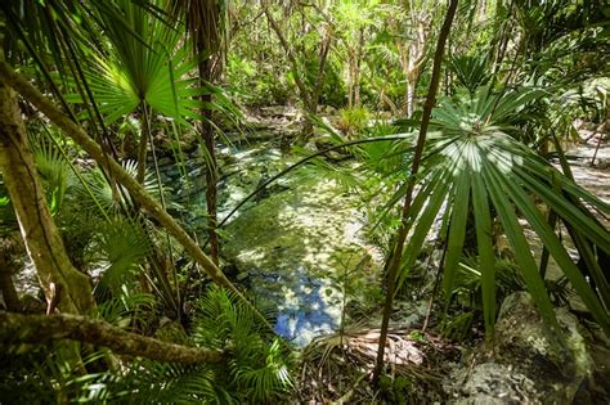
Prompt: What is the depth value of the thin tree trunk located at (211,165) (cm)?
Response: 361.3

